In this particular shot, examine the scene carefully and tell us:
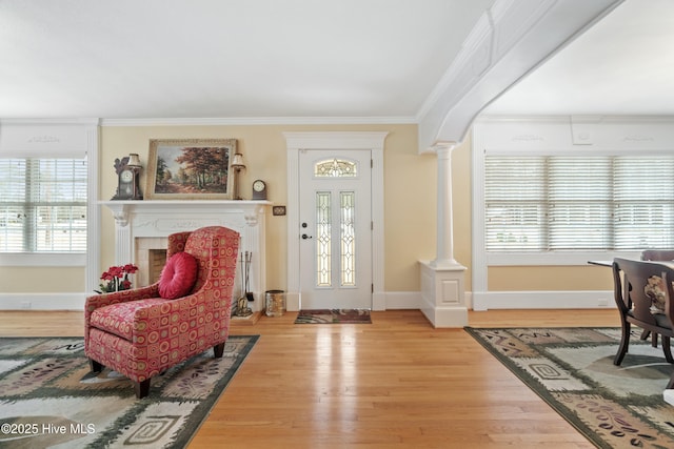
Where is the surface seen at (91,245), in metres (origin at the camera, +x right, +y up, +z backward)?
(-3.31, -0.28, -4.17)

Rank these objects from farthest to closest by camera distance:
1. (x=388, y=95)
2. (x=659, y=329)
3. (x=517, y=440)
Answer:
(x=388, y=95)
(x=659, y=329)
(x=517, y=440)

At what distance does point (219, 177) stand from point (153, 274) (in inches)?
63.1

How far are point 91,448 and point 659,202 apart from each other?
6.46m

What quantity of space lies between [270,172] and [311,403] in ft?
9.72

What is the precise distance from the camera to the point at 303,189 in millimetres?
4203

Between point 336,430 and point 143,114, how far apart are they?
425 centimetres

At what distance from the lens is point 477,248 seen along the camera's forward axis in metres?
4.17

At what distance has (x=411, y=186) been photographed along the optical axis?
13.8 ft

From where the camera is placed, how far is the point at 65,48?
8.30ft

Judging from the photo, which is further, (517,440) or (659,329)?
(659,329)

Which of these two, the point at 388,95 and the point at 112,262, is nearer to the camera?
the point at 388,95

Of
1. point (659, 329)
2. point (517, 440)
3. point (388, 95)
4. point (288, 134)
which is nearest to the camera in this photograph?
point (517, 440)

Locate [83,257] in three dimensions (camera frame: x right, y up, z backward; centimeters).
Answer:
(-343, -44, -420)

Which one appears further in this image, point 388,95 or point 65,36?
point 388,95

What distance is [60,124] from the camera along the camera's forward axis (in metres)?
4.20

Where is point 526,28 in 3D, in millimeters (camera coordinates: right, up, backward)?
(1097, 1137, -1802)

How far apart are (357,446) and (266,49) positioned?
9.35 feet

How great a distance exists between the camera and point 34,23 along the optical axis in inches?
87.0

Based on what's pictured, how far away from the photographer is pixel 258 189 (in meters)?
4.11

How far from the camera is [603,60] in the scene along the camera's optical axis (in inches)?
107

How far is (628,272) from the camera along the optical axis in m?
2.42

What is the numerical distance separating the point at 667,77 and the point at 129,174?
609cm
